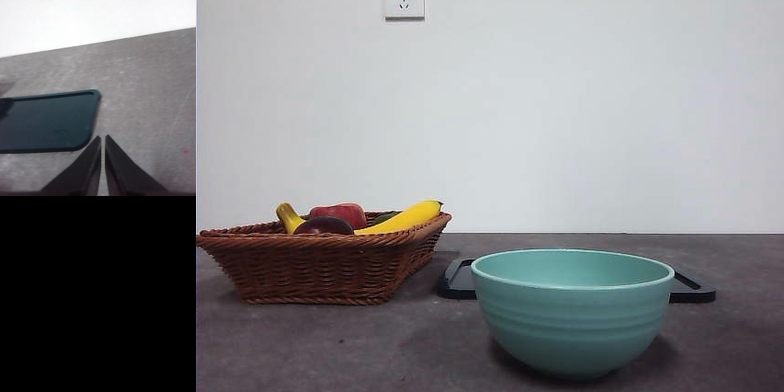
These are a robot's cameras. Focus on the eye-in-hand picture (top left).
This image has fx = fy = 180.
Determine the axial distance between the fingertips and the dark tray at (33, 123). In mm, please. Something like 207 mm.
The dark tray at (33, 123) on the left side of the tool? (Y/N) Y
